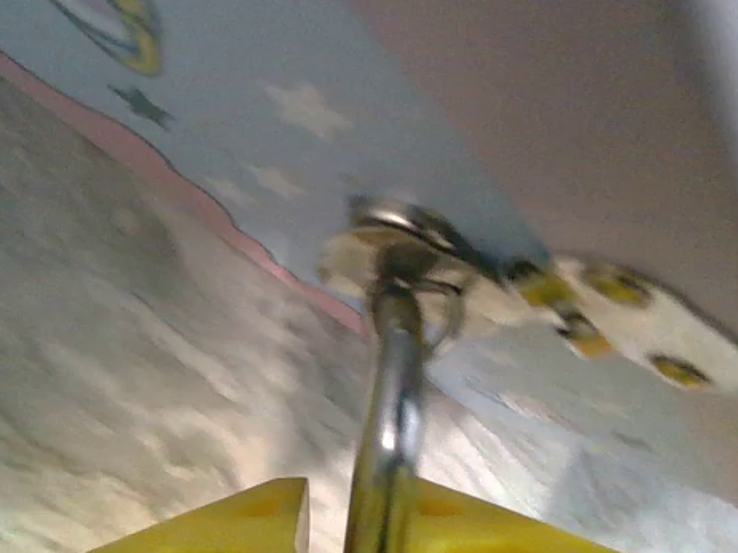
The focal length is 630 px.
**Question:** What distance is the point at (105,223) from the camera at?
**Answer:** 8.1 cm

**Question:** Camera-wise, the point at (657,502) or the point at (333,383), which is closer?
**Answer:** The point at (333,383)

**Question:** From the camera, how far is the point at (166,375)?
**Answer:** 9.0 cm

